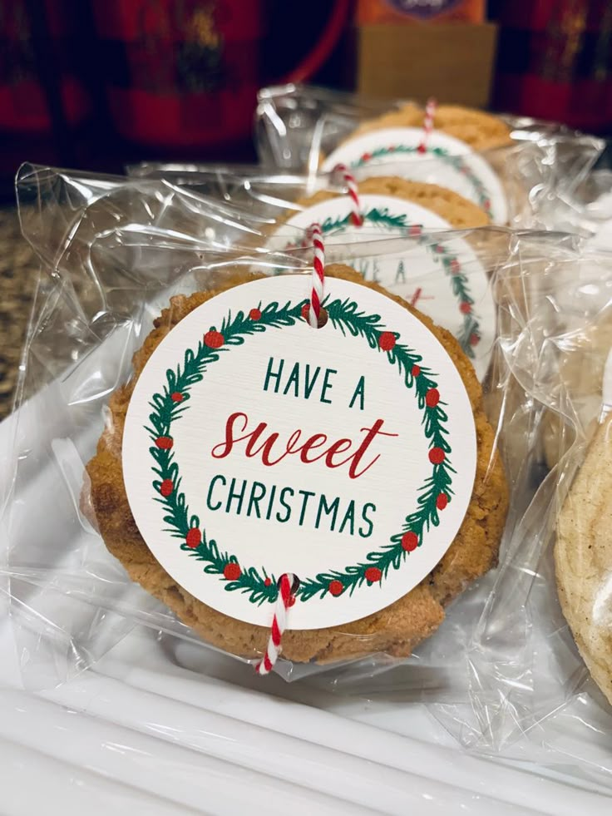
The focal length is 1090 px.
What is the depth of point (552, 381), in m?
0.172
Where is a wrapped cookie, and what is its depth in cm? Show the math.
Pixel: (249, 446)
Opposite edges: (24, 221), (469, 633)
Span in pixels = √((469 - 24)² + (633 - 221)²) = 606 px
Physical span ≈ 9.1 cm
Depth = focal length · physical span / span in pixels = 1090 · 9.1 / 606 = 16.4 cm
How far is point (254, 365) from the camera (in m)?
0.162
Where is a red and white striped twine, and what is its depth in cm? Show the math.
Pixel: (288, 576)
Opposite edges: (268, 673), (318, 227)
Span in pixels = √((318 - 268)² + (673 - 227)²) = 449 px
Physical span ≈ 6.6 cm
Depth = focal length · physical span / span in pixels = 1090 · 6.6 / 449 = 16.0 cm
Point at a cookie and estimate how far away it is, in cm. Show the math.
Pixel: (319, 640)
Opposite edges: (90, 481), (492, 564)
Span in pixels = √((492 - 90)² + (564 - 481)²) = 410 px
Physical span ≈ 6.1 cm
Depth = focal length · physical span / span in pixels = 1090 · 6.1 / 410 = 16.2 cm
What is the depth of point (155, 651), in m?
0.175
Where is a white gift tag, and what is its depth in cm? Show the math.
Pixel: (300, 452)
Opposite edges: (123, 455), (475, 450)
Span in pixels = √((475 - 123)² + (455 - 450)²) = 352 px
Physical span ≈ 5.2 cm
Depth = focal length · physical span / span in pixels = 1090 · 5.2 / 352 = 16.1 cm
